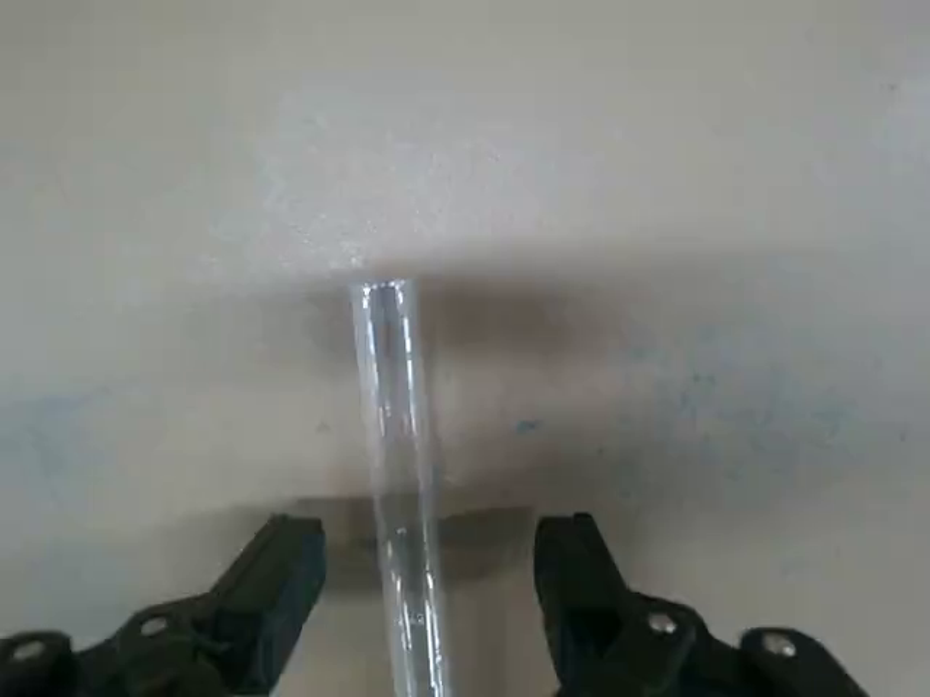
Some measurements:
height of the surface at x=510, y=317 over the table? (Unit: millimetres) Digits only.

0

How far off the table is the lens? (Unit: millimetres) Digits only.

163

